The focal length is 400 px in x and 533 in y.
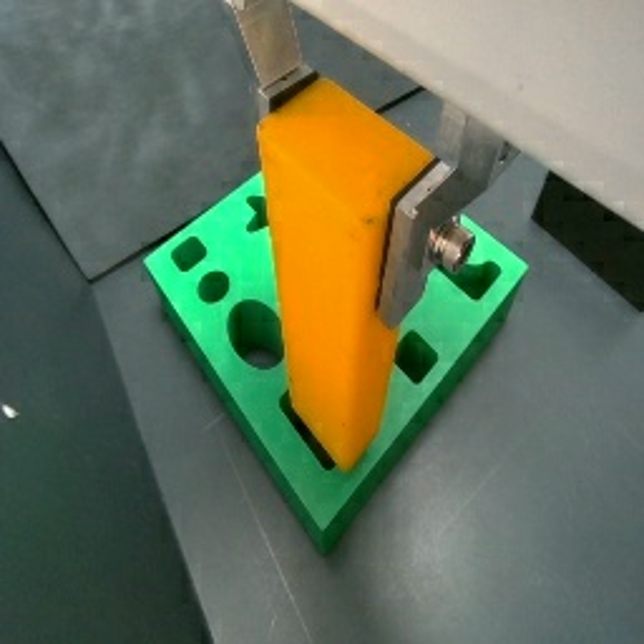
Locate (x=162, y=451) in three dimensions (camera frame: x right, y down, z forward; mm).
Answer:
(-120, 75, 310)

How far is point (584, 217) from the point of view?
36.6 cm

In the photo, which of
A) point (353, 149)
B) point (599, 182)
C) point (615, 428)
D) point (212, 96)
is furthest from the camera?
point (212, 96)

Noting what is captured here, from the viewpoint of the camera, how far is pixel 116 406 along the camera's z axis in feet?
1.016

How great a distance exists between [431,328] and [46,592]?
25.2cm

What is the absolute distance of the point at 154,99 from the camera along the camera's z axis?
0.402m

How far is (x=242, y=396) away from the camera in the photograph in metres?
0.274

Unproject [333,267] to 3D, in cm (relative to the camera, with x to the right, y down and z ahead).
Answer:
(0.6, -1.4, 12.9)

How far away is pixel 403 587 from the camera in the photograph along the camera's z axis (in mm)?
260

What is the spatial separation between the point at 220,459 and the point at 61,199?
250mm

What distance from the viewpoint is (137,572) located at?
225mm

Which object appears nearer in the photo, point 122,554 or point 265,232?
point 122,554

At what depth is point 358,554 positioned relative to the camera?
10.63 inches

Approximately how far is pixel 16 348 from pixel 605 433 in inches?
16.37

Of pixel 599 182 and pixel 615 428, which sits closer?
pixel 599 182

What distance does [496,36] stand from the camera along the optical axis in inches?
2.58

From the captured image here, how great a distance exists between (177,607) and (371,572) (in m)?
0.125

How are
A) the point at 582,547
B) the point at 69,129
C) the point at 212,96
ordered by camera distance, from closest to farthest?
1. the point at 582,547
2. the point at 69,129
3. the point at 212,96

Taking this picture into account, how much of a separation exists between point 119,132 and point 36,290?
16.0 centimetres

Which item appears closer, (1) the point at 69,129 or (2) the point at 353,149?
(2) the point at 353,149

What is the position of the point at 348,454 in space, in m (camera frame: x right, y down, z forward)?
(0.018, 0.052, 0.211)

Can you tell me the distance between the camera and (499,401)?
0.319 meters

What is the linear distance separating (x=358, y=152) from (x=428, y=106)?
0.457 meters
